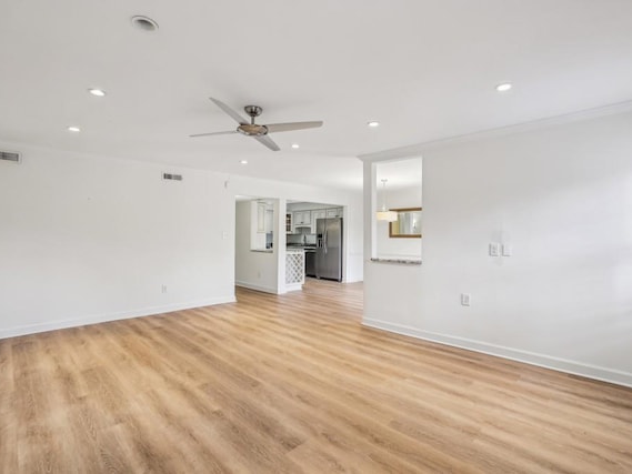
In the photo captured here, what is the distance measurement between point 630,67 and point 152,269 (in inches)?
235

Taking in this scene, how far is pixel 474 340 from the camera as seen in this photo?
3.56 meters

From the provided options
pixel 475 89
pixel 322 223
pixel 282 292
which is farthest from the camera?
pixel 322 223

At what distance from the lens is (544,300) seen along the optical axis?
311 cm

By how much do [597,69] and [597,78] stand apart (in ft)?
0.53

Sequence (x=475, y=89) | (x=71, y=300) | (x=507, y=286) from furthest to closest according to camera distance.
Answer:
1. (x=71, y=300)
2. (x=507, y=286)
3. (x=475, y=89)

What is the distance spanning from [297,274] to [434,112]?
5.47 metres

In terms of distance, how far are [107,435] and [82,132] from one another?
324cm

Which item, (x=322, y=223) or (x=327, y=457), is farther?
(x=322, y=223)

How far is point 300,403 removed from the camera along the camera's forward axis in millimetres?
2446

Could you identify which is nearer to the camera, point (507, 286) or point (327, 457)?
point (327, 457)

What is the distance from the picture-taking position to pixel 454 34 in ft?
5.96

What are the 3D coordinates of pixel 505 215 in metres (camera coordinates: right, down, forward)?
(2.04, -0.23, 3.35)

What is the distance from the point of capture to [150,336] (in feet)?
13.5

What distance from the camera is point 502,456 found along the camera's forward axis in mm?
1816

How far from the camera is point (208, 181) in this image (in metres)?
5.85

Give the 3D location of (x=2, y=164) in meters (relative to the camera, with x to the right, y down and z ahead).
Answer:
(-3.87, -0.89, 4.10)

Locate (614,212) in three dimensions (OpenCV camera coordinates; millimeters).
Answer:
(2676, -219, 2757)

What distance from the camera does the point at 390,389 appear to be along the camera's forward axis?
2.65 m

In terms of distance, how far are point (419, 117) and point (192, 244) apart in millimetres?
4298

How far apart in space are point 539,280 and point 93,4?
4.03 m

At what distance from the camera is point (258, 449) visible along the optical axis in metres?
1.94

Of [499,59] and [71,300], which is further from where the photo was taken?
[71,300]
